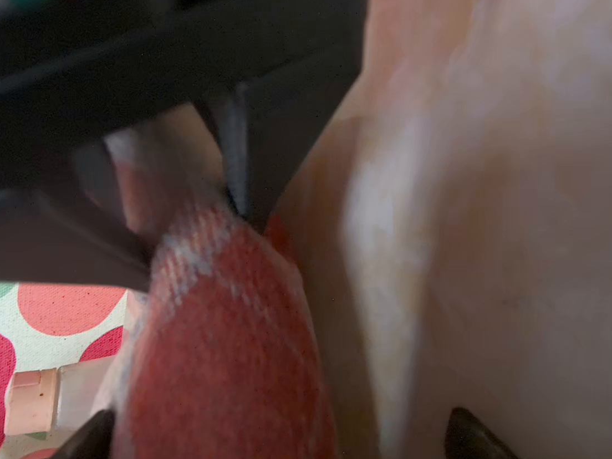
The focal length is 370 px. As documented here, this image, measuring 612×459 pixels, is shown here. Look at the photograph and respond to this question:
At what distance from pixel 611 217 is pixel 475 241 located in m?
0.029

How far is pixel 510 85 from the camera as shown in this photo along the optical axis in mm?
95

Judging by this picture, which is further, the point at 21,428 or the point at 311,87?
the point at 21,428

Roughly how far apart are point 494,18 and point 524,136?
3.2 centimetres

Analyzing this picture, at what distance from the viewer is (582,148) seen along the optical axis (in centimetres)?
8.3

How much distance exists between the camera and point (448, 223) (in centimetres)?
10.8

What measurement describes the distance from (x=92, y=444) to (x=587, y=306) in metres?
0.109

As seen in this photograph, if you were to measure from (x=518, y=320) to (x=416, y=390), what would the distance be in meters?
0.037

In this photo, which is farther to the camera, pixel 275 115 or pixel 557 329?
pixel 557 329

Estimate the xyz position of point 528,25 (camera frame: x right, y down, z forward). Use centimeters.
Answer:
(5.4, -4.7, 9.2)

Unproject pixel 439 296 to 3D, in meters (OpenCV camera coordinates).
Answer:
(0.037, 0.017, 0.108)

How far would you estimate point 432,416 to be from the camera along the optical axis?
108 millimetres

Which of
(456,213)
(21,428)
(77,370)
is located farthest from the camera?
(77,370)

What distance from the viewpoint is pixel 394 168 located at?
0.125 metres

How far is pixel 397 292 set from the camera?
121 mm

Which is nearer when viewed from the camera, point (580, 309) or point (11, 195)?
point (11, 195)

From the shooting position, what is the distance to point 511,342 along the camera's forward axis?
9.2cm

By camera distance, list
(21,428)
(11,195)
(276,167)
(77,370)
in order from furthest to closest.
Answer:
(77,370) → (21,428) → (276,167) → (11,195)

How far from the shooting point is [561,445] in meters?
0.083

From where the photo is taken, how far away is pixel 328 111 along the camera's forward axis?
6.8 centimetres

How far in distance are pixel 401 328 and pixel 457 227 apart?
0.113ft

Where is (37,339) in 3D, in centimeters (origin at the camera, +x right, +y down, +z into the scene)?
(-35.2, 13.4, 47.3)

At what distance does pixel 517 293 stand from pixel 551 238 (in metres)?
0.014
